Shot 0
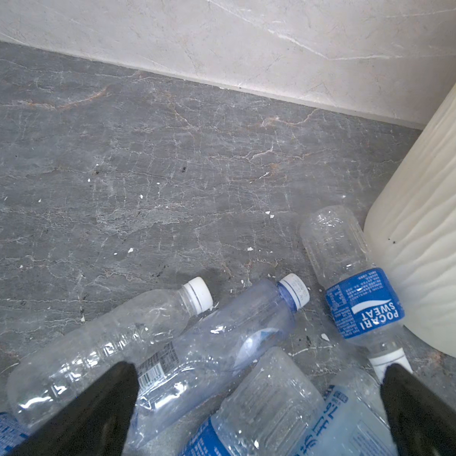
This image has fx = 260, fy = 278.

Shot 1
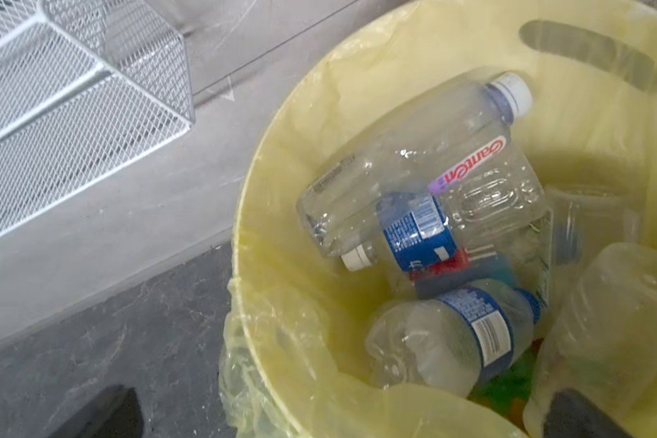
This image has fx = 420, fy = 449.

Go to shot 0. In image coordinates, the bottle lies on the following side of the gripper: left.
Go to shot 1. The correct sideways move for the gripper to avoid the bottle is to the left.
